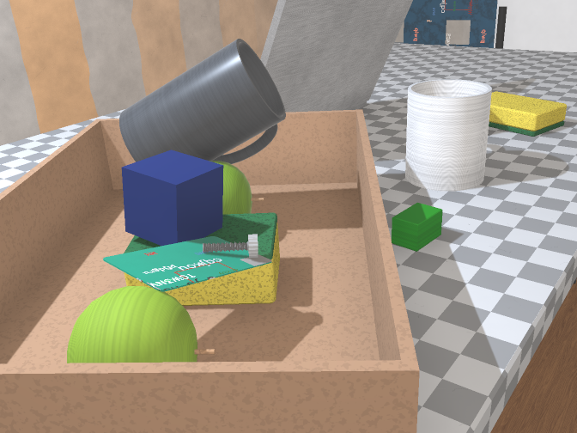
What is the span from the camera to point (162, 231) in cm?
38.5

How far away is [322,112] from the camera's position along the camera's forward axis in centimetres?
56.4

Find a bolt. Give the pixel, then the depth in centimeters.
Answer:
(239,246), 36.3 centimeters

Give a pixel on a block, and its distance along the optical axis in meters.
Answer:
[173,198], 0.369 meters

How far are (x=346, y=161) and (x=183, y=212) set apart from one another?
0.800 ft

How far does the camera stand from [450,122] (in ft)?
1.76

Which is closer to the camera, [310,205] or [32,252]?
[32,252]

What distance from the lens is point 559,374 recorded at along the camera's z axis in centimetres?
154.8

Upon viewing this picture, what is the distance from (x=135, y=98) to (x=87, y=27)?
5.83 inches

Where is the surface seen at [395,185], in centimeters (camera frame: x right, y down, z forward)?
(10.6, -3.1, 58.6)

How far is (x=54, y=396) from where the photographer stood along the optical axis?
236 mm

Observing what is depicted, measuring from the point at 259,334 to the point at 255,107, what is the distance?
17.4 centimetres

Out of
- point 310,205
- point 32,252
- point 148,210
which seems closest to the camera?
point 148,210

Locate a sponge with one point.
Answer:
[525,114]

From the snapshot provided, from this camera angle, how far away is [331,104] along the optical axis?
2.498 feet

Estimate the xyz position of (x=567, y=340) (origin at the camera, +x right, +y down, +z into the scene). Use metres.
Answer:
(0.791, 0.351, 1.672)

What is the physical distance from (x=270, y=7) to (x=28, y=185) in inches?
38.00

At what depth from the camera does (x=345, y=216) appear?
0.52m

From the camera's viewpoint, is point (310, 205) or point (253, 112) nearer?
point (253, 112)

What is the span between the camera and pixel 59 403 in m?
0.24
